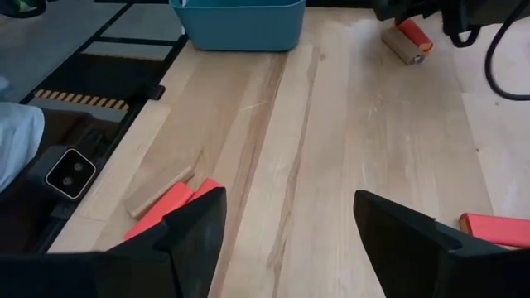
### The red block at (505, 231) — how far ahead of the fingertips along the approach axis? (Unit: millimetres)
Around 94 mm to go.

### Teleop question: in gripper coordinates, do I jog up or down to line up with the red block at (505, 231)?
The gripper should go down.

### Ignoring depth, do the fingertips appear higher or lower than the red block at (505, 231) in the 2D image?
The fingertips are higher in the 2D image.

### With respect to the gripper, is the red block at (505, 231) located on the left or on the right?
Right, judging by the image.

